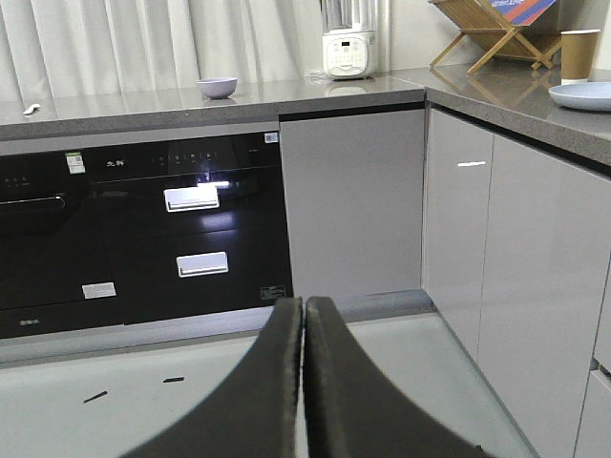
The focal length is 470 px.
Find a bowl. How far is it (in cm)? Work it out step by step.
Position in the image: (219, 87)
Endpoints: (199, 88), (235, 88)
Size in pixels = 235 − 199 = 36 px
Real size ≈ 11.4 cm
Depth = focal length × real size / size in pixels = 470 × 11.4 / 36 = 148.8 cm
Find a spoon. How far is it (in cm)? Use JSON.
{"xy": [31, 109], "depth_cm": 156.1}
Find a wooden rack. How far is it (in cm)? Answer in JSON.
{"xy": [488, 34], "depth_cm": 170.3}
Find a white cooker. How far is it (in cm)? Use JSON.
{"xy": [348, 53], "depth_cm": 172.9}
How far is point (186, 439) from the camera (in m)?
0.061
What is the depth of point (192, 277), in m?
1.604
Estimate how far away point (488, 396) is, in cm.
132.8
